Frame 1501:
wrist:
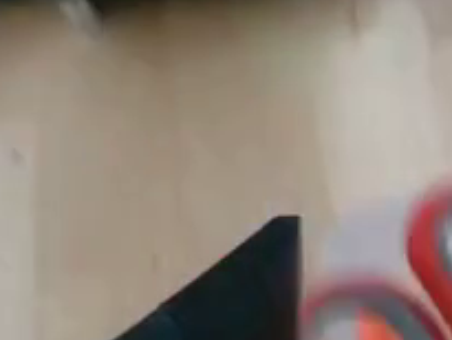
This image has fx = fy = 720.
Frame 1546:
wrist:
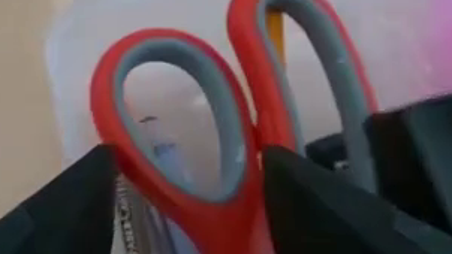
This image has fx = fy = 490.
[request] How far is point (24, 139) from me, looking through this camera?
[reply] 0.152 m
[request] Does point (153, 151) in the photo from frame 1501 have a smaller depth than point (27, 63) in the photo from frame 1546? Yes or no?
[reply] no
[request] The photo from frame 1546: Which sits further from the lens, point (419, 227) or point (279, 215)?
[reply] point (279, 215)
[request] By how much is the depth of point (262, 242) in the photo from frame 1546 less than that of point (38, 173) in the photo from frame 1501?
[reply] 0.140 m
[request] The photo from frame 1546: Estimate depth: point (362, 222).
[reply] 0.079 m
